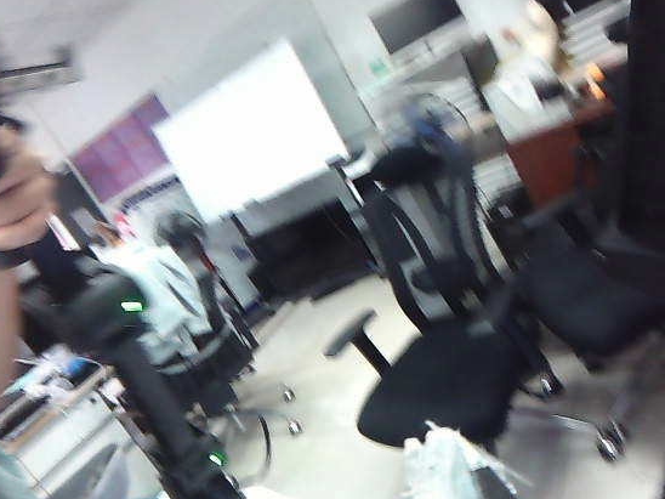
> How far is the spot at 385,74 from where the picture was taken?
[A] 2.25m
[B] 3.85m
B
> Along the viewing direction, how far away is the spot at 193,344?
[A] 3.80m
[B] 0.74m
[C] 1.28m
[D] 2.21m
D
> depth from camera for the spot at 443,20
[A] 3.50m
[B] 1.62m
A
> How far would I have to move to get from the spot at 579,13 to the spot at 385,74 in a straight line?
[A] 0.61m
[B] 1.30m
[C] 0.29m
[D] 2.76m
B
> what is distance of the spot at 579,13 to the camera
[A] 3.03m
[B] 6.13m
A
